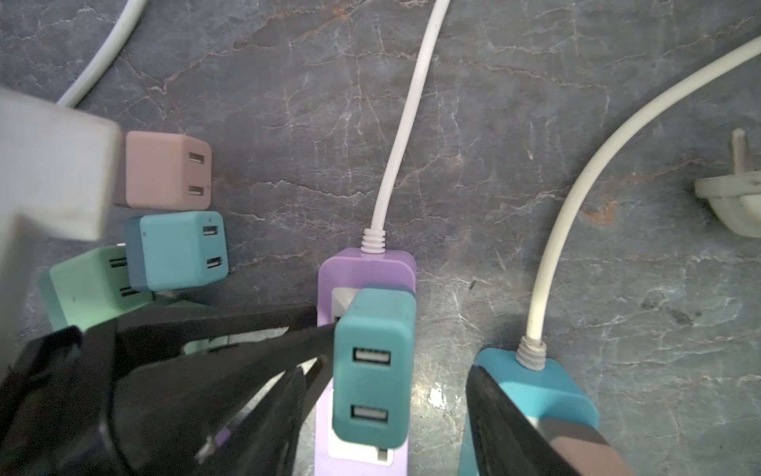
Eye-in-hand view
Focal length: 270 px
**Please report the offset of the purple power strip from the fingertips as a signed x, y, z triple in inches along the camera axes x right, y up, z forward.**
(-0.5, 1.2, 1.5)

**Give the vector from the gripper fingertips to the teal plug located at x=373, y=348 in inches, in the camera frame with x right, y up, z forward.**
(-0.1, 0.6, -0.4)

